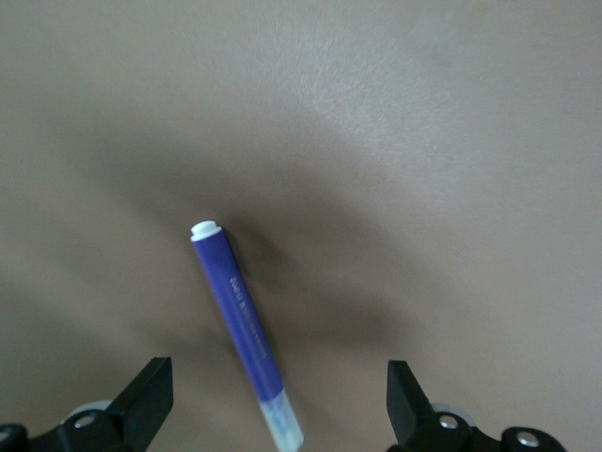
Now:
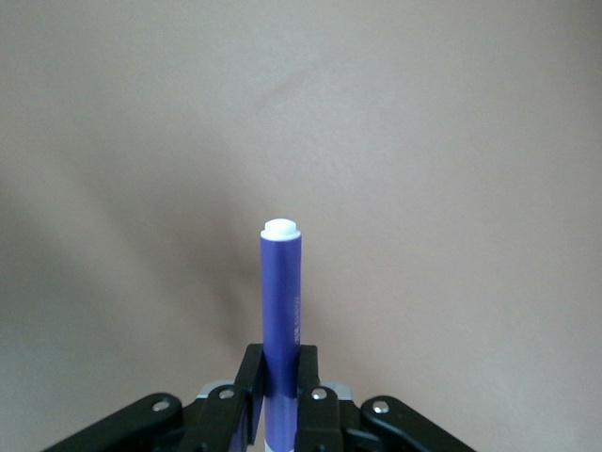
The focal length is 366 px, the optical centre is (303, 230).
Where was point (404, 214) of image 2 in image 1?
out of view
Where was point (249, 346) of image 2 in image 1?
on the gripper
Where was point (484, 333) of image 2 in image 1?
out of view
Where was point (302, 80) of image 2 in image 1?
[508, 267]
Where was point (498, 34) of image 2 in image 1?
out of view
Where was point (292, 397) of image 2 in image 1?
moved
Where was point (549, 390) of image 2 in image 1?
out of view
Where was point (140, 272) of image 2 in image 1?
out of view
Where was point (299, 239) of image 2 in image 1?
moved
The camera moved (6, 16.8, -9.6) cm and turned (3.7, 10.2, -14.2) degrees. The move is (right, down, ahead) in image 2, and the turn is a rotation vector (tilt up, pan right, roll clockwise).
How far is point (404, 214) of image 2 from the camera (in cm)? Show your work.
Same point in image 1: out of view, so can't triangulate
Estimated depth ≈ 31.1 cm
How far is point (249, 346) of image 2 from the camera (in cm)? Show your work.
Same point in image 1: it moves with the camera, so can't triangulate
Estimated depth ≈ 15.9 cm
